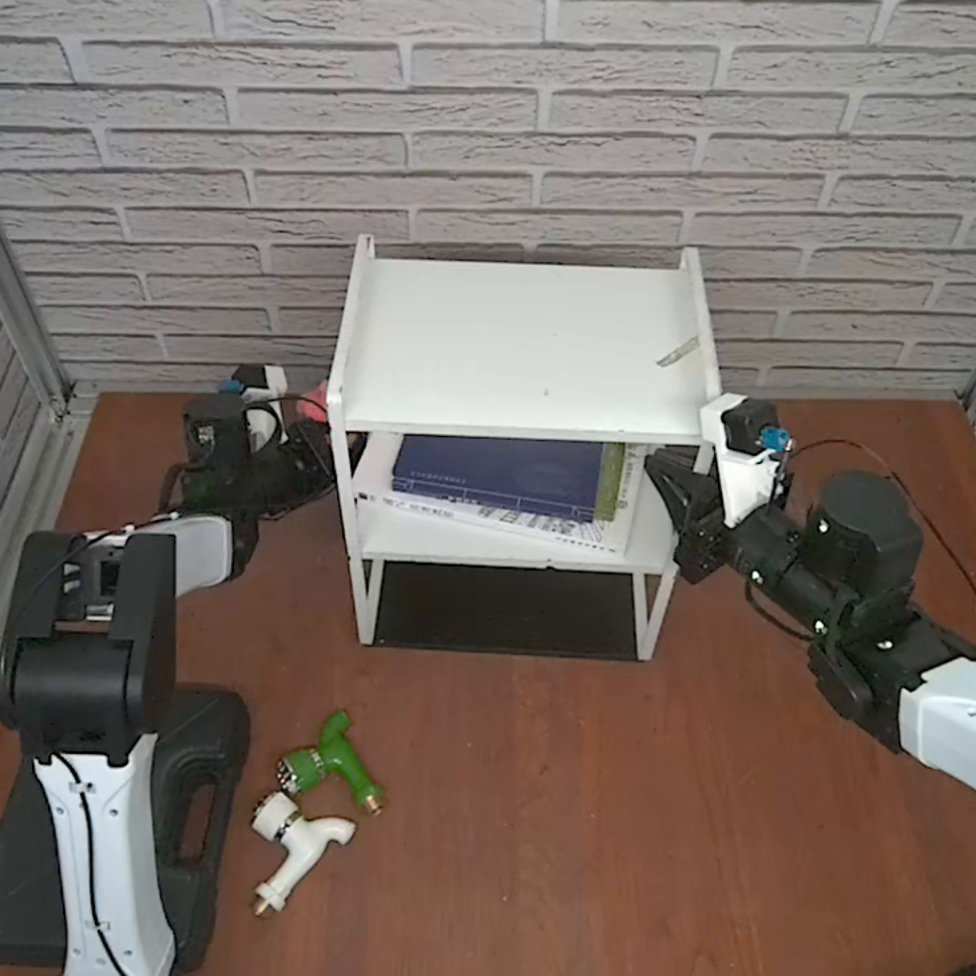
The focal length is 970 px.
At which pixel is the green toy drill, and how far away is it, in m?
(301, 770), 0.884 m
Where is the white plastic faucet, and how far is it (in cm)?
(301, 838), 85.8 cm
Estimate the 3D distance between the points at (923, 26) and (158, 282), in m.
0.849
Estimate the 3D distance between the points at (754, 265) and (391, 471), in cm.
52.3
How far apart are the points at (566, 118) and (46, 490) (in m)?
0.734
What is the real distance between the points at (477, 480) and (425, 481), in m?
0.047
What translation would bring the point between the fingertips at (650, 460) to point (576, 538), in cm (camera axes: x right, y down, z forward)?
-5.4, 6.7, 6.1
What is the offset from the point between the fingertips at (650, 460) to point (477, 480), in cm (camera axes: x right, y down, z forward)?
-14.2, 1.6, 7.3
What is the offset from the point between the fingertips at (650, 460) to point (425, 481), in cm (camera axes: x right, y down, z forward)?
-18.9, 1.7, 7.5
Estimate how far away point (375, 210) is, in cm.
106.3
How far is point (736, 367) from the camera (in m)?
1.241
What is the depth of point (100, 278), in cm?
113.1
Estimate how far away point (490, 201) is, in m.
1.053
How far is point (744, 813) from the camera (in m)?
0.893
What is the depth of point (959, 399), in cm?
125.0
